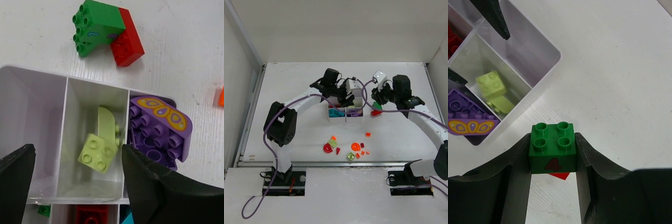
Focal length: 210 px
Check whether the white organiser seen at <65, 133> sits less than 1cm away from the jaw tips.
No

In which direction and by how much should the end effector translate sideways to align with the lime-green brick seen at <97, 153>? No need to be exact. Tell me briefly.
Estimate: 2cm to the right.

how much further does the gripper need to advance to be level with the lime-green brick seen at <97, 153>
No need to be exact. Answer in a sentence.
I'd say 4cm.

